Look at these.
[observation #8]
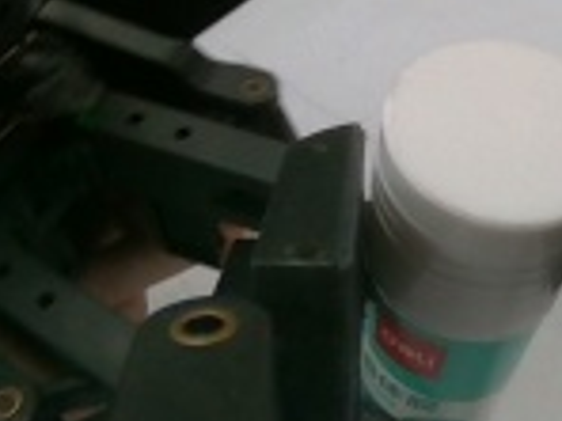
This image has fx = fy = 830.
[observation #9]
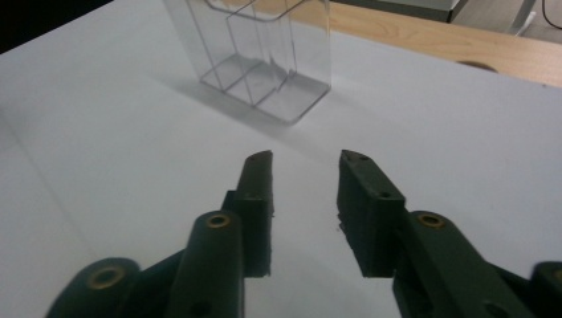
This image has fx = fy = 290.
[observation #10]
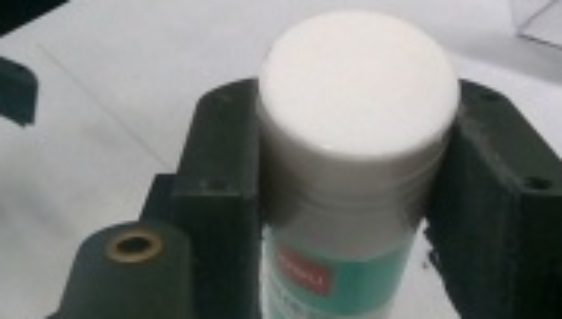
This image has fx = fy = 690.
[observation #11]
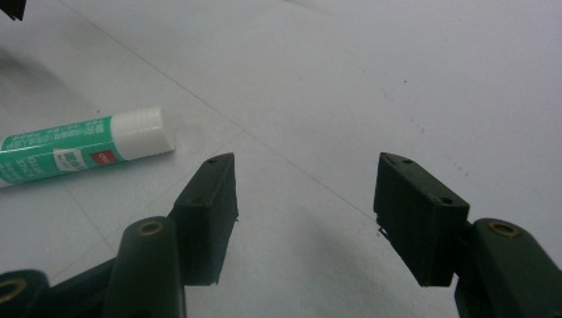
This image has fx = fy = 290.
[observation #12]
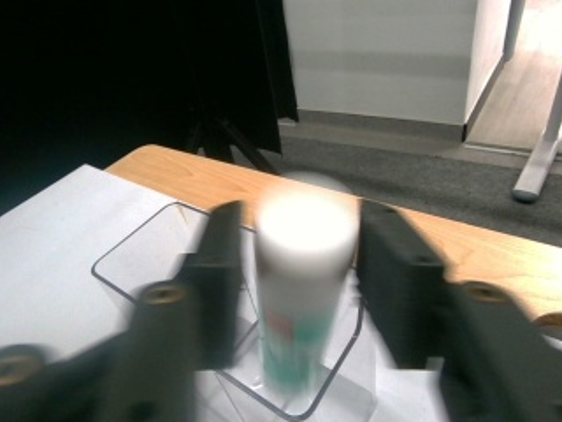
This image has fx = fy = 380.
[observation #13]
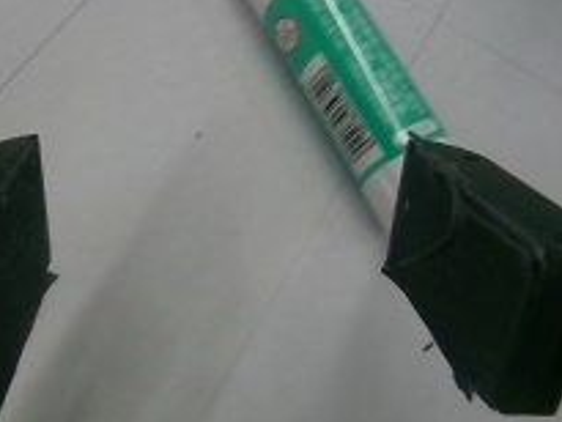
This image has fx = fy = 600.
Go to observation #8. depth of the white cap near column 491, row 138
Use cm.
around 8.4 centimetres

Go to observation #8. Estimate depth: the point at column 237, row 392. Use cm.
around 6.2 centimetres

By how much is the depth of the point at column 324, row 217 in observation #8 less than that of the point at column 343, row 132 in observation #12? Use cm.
166.8 centimetres

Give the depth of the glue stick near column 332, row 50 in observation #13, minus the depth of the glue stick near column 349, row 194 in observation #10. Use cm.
7.0 centimetres

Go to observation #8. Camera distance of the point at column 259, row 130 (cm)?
around 16.9 centimetres

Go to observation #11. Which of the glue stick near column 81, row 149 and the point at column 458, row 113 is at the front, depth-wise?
the glue stick near column 81, row 149

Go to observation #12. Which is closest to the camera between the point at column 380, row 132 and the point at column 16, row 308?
the point at column 16, row 308

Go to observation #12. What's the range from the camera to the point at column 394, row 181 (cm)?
around 141.1 centimetres

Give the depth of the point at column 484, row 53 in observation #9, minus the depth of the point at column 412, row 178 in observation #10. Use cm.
19.4 centimetres

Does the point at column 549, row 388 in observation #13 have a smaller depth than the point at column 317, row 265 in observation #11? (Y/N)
Y

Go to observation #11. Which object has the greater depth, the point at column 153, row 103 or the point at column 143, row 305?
the point at column 153, row 103

